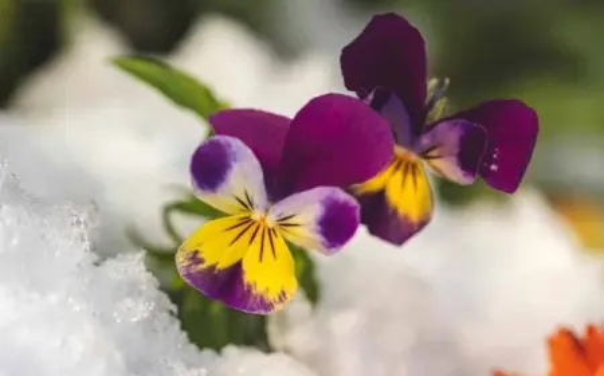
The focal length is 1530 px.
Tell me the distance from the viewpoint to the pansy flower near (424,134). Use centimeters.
Approximately 26.0 cm
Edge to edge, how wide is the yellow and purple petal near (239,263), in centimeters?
Approximately 1.9 cm
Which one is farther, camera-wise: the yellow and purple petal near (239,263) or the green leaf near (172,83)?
The green leaf
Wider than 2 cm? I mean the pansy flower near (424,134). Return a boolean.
True
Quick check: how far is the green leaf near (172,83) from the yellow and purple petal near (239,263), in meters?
Approximately 0.050 m
